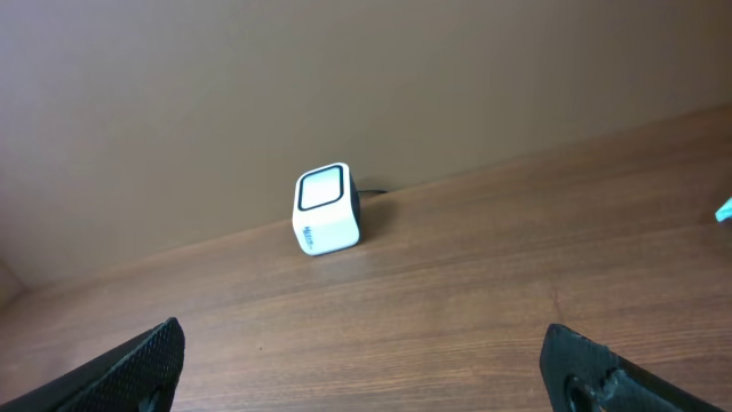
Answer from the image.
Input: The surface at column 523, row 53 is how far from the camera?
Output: Approximately 0.517 m.
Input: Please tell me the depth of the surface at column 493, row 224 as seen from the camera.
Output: Approximately 0.452 m.
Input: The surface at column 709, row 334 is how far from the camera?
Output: Approximately 0.252 m.
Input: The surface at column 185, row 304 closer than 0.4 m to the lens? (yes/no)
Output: No.
